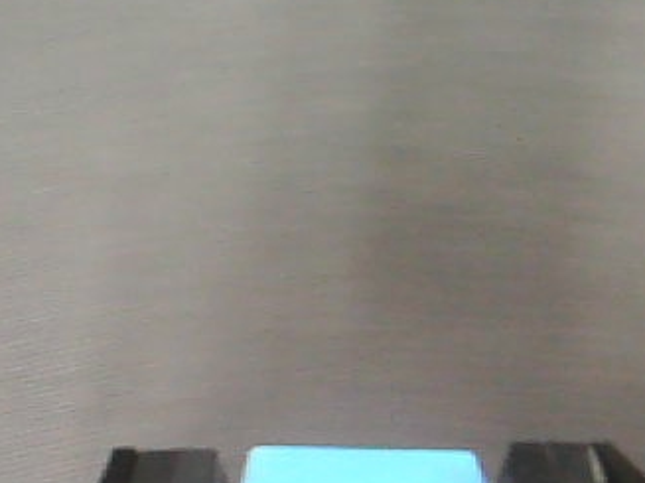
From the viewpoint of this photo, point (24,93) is 26.2 cm away.
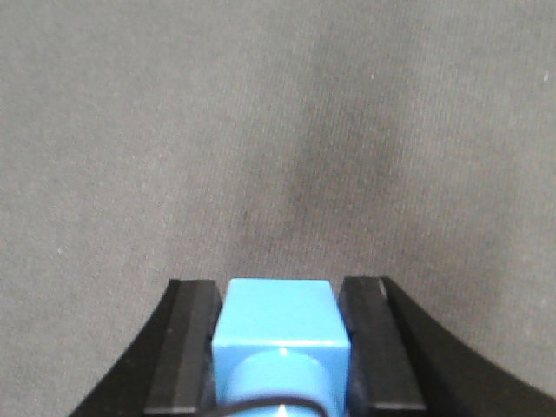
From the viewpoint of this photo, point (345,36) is 25.1 cm away.
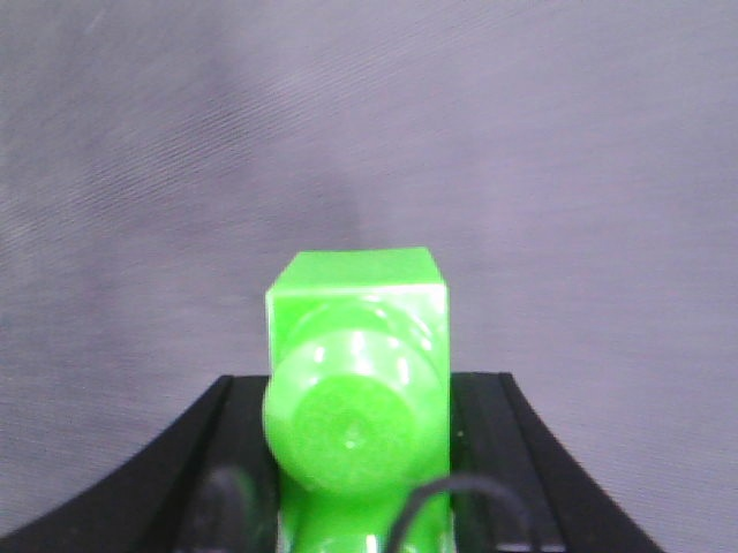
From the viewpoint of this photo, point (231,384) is 10.5 cm away.
